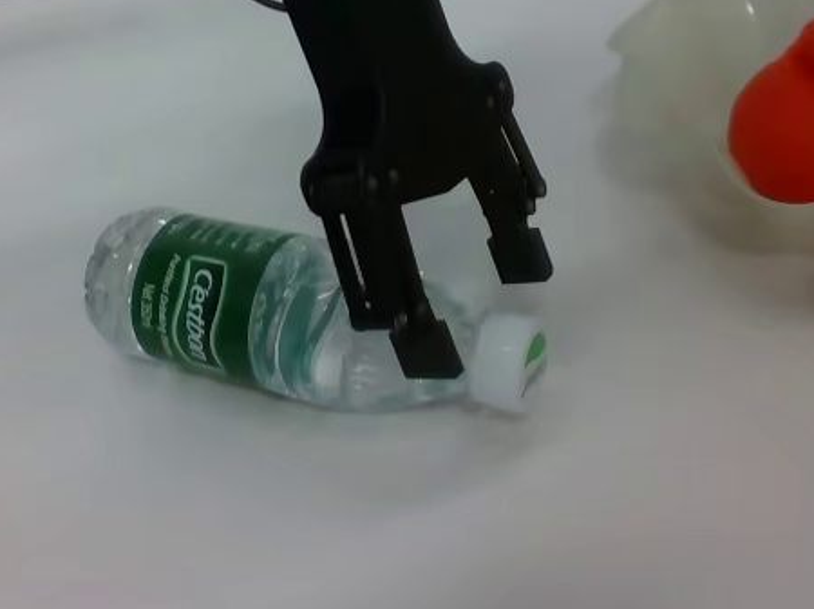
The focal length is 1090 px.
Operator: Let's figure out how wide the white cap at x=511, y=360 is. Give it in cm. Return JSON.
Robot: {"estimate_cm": 2.4}
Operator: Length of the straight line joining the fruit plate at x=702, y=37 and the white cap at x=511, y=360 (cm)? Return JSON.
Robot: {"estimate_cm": 23.6}
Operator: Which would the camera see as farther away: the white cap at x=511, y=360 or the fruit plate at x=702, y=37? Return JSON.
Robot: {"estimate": "fruit plate"}
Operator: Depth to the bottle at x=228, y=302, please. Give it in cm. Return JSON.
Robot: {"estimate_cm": 39.8}
